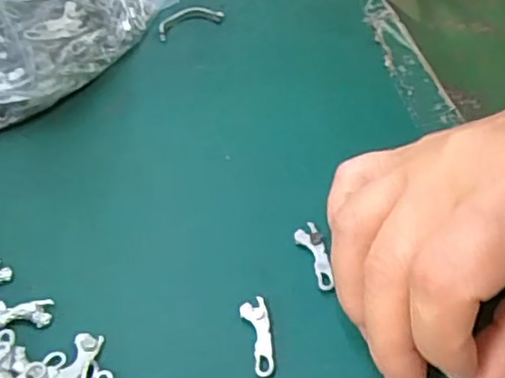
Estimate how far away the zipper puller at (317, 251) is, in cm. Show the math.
Edges: (301, 228), (332, 290)
Physical span ≈ 2.7 cm
Span in pixels = √((332 - 301)² + (290 - 228)²) = 69 px
Focal length ≈ 640 px
Depth = focal length · physical span / span in pixels = 640 · 2.7 / 69 = 25.0 cm
